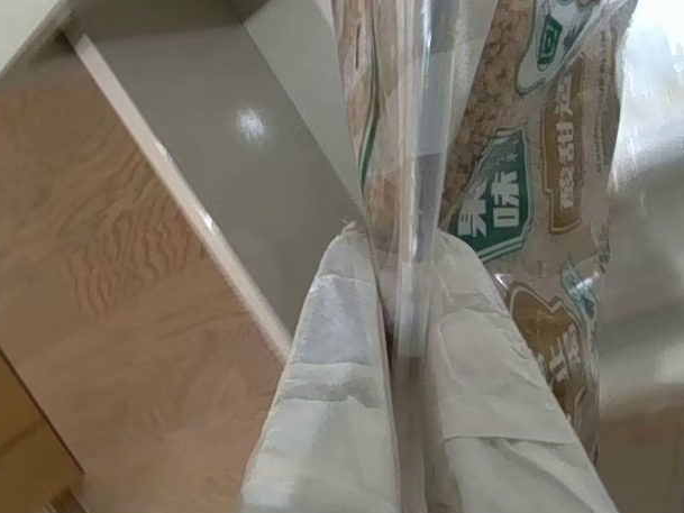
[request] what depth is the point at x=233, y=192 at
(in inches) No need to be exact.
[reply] 19 in
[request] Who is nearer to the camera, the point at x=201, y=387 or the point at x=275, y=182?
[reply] the point at x=275, y=182
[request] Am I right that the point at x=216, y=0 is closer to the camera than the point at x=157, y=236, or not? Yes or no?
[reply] yes
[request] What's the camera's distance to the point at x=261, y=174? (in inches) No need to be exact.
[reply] 20 in
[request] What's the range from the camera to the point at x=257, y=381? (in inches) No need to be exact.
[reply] 52 in
